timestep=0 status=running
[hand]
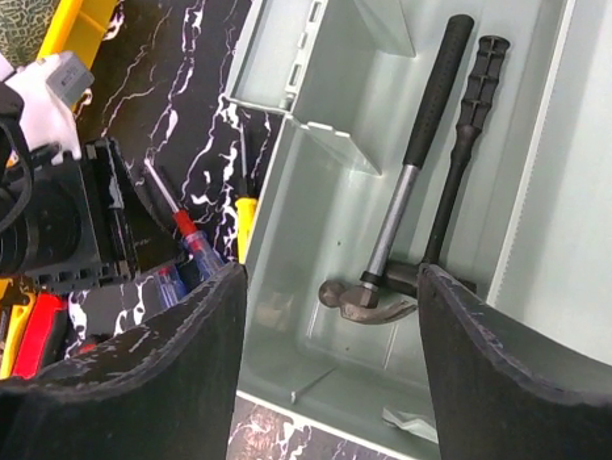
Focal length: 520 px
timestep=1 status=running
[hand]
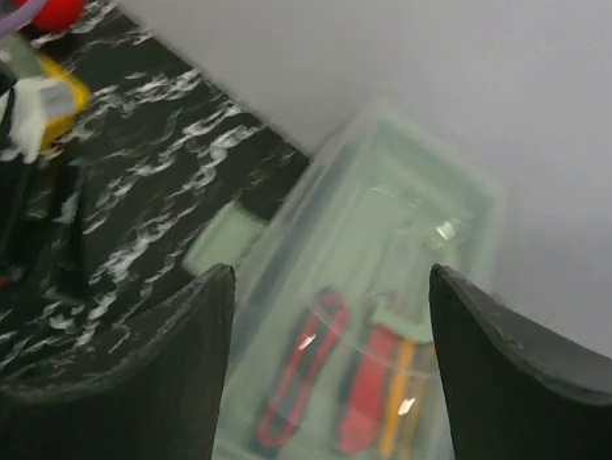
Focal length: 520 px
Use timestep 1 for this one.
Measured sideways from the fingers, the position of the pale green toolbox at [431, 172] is 100 mm right.
